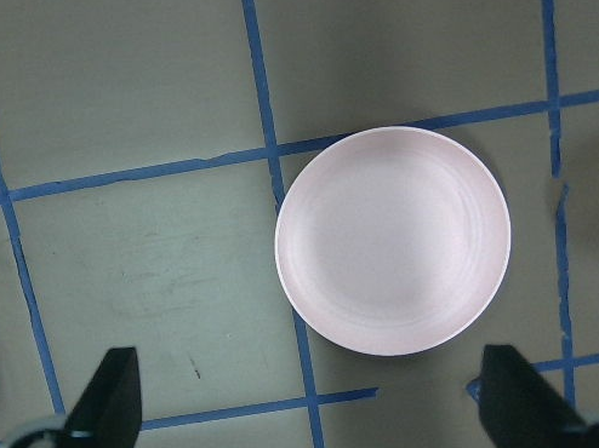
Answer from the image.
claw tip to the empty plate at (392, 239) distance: 353 millimetres.
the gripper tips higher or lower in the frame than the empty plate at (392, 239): Lower.
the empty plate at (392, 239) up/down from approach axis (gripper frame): Down by 45 millimetres.
